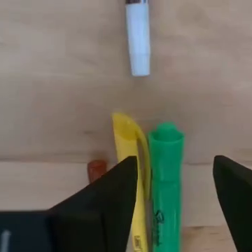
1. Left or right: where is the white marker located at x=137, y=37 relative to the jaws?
Left.
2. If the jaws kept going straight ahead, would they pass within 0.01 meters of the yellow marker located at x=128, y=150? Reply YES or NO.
NO.
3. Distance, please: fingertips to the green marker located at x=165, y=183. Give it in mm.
Roughly 17 millimeters.
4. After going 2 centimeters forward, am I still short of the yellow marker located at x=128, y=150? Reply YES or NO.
NO.
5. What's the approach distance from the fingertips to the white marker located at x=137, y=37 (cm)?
Roughly 1.6 centimeters.
